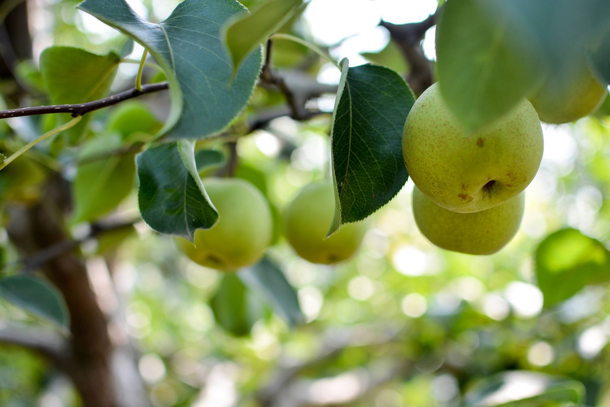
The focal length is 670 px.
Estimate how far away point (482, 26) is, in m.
0.279
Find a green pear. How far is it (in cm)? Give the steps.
Location: (470, 155)
Opposite edges: (403, 146), (539, 162)
Size in pixels = sqrt((539 - 403)**2 + (162 - 146)**2) = 137 px
Real size ~ 7.0 cm
Distance from the camera = focal length * real size / size in pixels = 670 * 7.0 / 137 = 34.2 cm
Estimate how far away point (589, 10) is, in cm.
26.6
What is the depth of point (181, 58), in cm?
33.0
